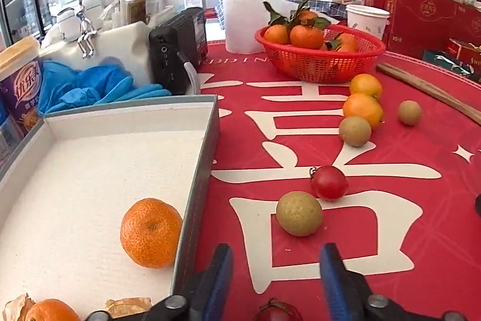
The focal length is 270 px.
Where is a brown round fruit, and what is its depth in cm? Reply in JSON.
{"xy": [299, 212], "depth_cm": 14.3}
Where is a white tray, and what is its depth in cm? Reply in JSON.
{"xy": [76, 174], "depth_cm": 18.8}
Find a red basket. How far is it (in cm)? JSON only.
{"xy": [319, 67], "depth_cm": 27.1}
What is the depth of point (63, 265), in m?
0.13
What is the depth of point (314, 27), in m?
0.27
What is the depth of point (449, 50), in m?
1.09
